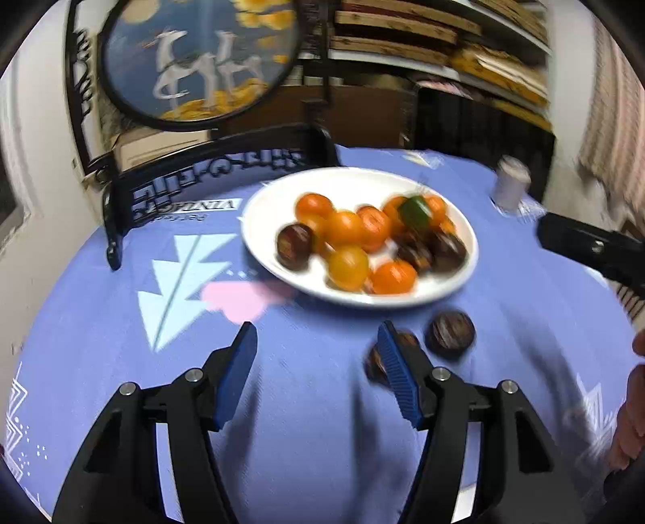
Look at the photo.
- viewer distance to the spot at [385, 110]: 36.0 inches
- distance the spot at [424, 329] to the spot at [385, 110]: 41.2 inches
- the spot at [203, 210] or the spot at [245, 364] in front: the spot at [245, 364]
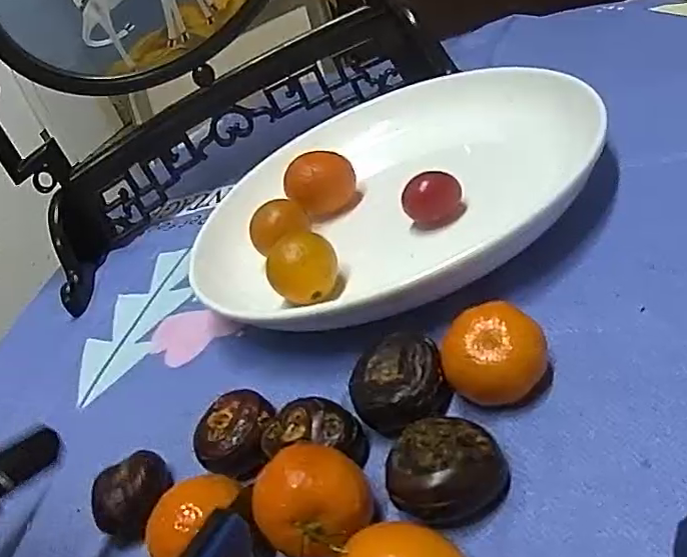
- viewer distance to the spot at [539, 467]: 7.5 inches
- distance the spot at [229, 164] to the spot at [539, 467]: 17.2 inches
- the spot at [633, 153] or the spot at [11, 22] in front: the spot at [633, 153]
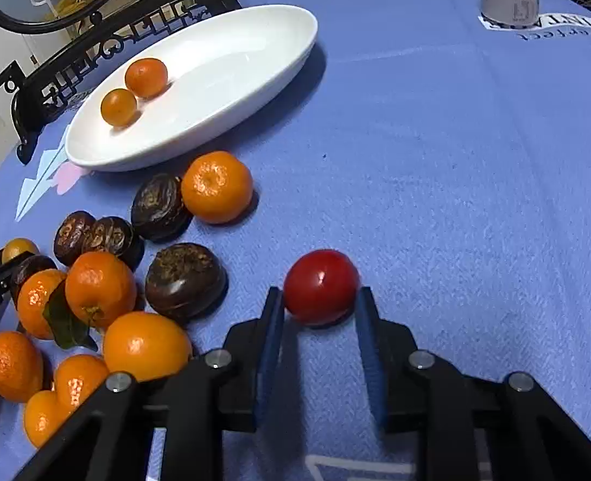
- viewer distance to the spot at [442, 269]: 5.2 inches
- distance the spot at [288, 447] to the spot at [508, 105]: 8.7 inches
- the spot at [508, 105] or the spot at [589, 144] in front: the spot at [589, 144]
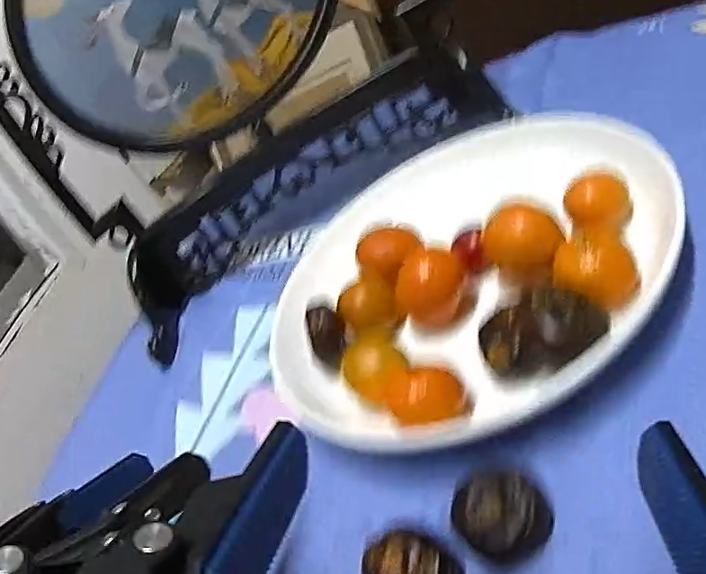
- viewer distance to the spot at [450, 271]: 11.2 inches
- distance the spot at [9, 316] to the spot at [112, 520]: 52.7 inches
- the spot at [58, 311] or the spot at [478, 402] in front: the spot at [478, 402]
